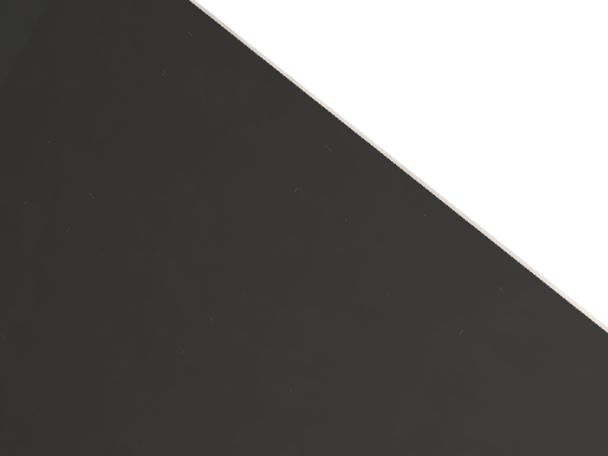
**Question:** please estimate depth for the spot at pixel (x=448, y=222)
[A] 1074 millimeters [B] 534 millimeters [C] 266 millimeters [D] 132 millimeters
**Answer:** A

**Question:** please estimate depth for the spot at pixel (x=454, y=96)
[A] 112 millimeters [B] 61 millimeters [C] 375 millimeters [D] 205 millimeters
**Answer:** C

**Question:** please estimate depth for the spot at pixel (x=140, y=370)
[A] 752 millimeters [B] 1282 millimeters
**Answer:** B

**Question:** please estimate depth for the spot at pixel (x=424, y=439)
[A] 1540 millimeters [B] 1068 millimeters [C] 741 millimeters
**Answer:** B

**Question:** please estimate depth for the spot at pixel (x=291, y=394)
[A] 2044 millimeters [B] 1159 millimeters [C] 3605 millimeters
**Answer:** B

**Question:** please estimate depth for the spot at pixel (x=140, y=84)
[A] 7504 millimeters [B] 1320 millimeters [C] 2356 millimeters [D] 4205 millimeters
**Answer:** B

